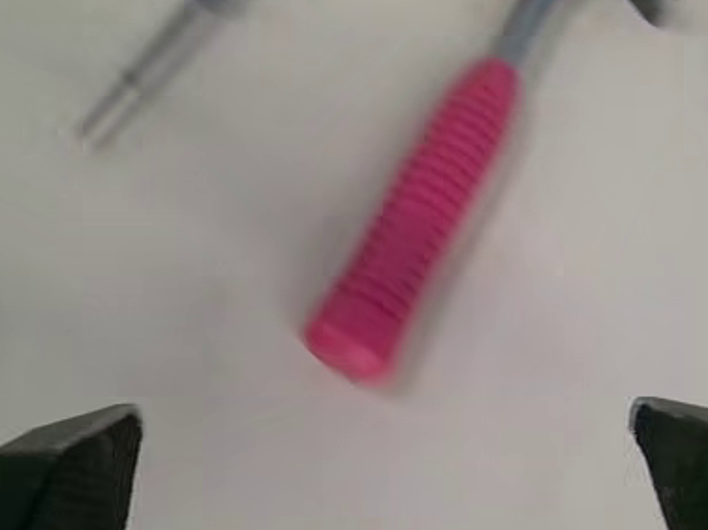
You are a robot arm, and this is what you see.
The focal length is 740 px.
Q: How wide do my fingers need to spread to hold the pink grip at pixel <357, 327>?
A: about 2.0 centimeters
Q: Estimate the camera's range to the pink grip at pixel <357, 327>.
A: about 17.5 centimeters
